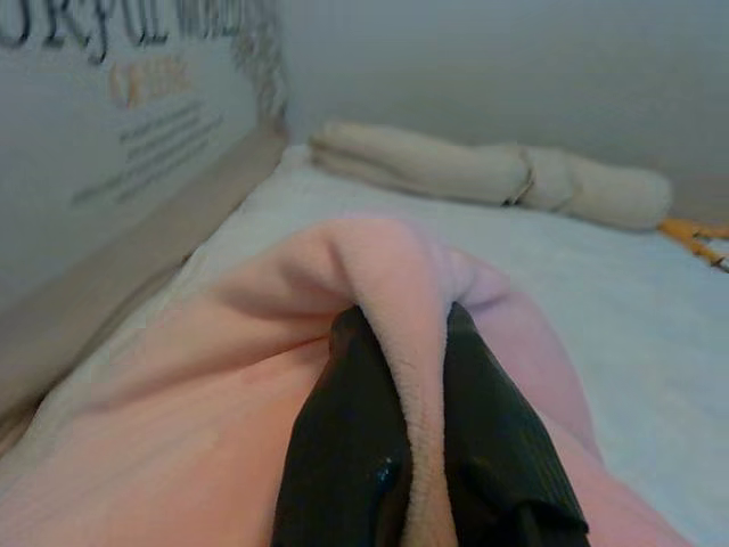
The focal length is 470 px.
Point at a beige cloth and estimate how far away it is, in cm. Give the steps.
Location: (545, 179)
Edge pixels: (311, 141), (671, 202)
Size in pixels = √((671 − 311)² + (202 − 141)²) = 365 px
True size ≈ 84.4 cm
Distance from the camera = focal length × true size ÷ size in pixels = 470 × 84.4 ÷ 365 = 108.7 cm
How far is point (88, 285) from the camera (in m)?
0.458
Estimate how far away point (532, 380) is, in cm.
12.6
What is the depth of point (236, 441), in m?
0.094
